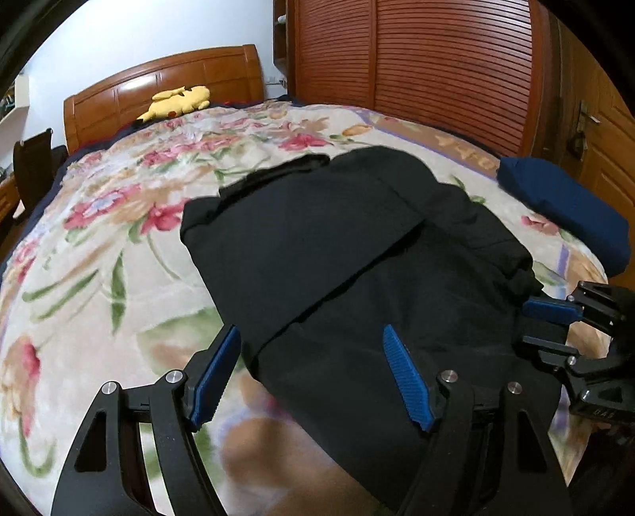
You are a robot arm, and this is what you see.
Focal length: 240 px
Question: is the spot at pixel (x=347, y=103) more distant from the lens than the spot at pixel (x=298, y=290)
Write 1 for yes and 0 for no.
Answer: 1

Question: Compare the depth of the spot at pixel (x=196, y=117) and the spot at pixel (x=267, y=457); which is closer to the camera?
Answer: The spot at pixel (x=267, y=457)

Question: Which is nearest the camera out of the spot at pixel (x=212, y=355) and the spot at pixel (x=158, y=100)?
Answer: The spot at pixel (x=212, y=355)

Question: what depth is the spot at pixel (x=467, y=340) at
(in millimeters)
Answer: 164 millimeters

